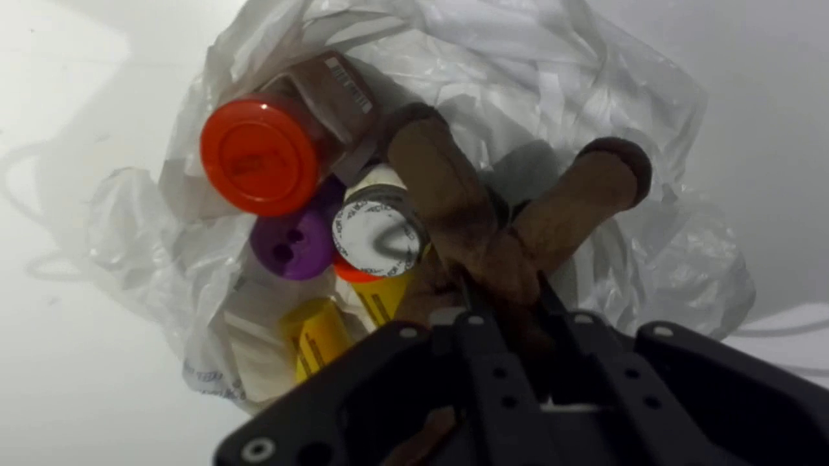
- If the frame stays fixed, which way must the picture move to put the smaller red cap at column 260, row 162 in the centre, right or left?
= right
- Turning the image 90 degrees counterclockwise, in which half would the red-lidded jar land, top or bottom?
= bottom
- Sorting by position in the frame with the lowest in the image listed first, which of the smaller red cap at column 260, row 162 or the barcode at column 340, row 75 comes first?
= the smaller red cap
